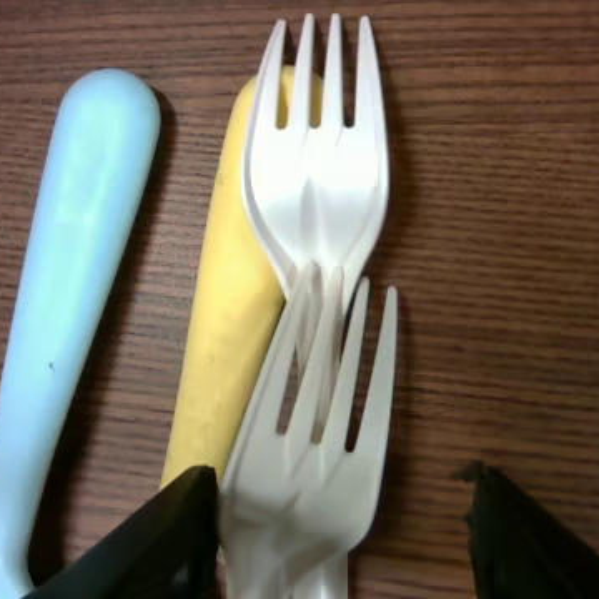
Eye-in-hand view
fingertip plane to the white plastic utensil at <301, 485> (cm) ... 0.6
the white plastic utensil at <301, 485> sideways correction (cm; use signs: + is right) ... -0.8
